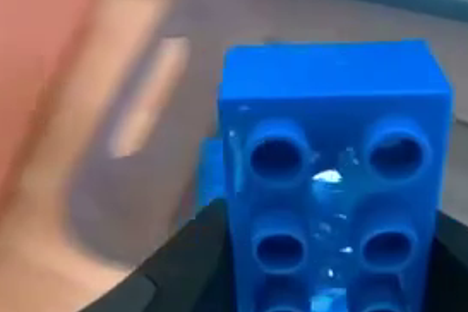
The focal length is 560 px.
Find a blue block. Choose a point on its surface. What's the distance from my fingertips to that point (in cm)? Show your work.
Where the fingertips would meet: at (315, 235), depth ≈ 10.9 cm
Blue block: at (335, 108), depth ≈ 7.7 cm
Ahead = object depth - fingertip depth = 7.7 - 10.9 = -3.2 cm
Right of the fingertips ≈ 0.0 cm
Down from the fingertips ≈ -2.3 cm
Straight-line distance = sqrt(ahead^2 + right^2 + down^2) = sqrt((-3.2)^2 + 0.0^2 + (-2.3)^2) = 3.9 cm
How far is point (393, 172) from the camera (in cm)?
7.9
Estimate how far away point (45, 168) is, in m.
0.30
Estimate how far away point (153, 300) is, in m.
0.07
